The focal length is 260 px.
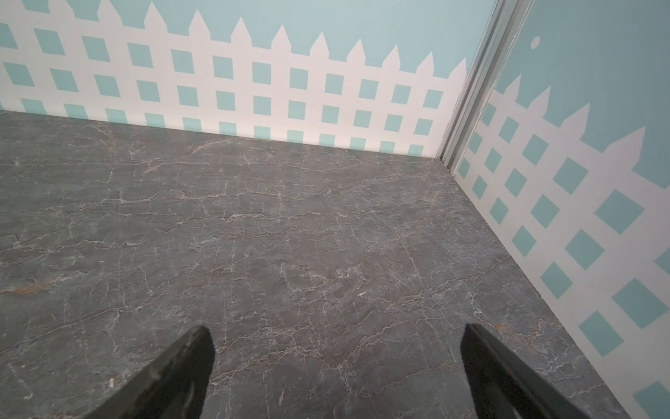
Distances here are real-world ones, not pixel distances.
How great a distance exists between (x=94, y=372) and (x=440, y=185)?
1.393 ft

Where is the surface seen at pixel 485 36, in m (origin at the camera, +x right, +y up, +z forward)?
(0.240, 0.258, 0.403)

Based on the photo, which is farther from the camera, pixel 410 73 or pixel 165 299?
pixel 410 73

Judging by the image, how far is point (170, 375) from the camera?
0.076 m

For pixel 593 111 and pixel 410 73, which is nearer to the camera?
pixel 593 111

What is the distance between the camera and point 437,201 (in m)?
0.380

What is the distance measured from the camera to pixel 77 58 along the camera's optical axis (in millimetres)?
390

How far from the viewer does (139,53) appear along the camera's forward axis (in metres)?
0.393

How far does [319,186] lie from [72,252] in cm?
25.5

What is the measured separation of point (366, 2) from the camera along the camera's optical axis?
1.229ft

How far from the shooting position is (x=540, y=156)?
0.337m

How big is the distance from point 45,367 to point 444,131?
56.6 cm

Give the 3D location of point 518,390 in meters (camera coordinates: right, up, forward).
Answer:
(0.047, -0.043, 0.069)

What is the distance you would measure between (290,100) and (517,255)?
0.416m

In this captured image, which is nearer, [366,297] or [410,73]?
[366,297]

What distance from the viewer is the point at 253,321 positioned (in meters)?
0.215

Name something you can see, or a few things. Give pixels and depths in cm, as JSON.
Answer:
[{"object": "back wall", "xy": [252, 71], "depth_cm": 42.0}]

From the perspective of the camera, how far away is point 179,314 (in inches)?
8.27
